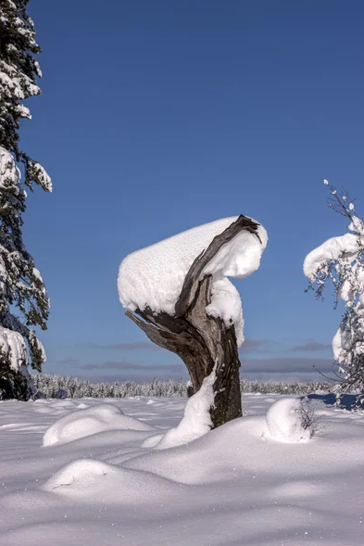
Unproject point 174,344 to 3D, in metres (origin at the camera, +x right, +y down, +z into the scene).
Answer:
(-0.06, 0.60, 4.35)

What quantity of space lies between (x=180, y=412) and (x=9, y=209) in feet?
21.8

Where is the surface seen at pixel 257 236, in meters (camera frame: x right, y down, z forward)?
(0.60, -0.29, 4.13)

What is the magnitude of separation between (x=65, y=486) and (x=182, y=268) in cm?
168

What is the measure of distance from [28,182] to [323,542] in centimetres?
1281

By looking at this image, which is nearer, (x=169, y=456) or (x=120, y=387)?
(x=169, y=456)

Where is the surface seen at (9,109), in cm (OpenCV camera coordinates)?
(-417, -395, 1245)

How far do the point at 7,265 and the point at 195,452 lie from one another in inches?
411

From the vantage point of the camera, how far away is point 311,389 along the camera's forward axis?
20533 millimetres

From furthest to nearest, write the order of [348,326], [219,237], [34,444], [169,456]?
1. [348,326]
2. [34,444]
3. [219,237]
4. [169,456]

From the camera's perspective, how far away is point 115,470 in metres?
2.96

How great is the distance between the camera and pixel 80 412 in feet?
17.2

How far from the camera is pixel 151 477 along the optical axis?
9.42 ft

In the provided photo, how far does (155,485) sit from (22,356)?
894cm

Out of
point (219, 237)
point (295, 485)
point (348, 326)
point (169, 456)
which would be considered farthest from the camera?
point (348, 326)

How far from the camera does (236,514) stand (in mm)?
2335

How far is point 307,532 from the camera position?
2.05 meters

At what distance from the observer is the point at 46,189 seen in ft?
44.2

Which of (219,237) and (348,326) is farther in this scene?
(348,326)

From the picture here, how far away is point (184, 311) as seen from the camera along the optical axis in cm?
402

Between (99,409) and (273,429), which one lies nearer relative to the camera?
(273,429)

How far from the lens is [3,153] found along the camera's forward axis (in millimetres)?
11755

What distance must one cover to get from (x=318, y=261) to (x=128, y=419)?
5122mm
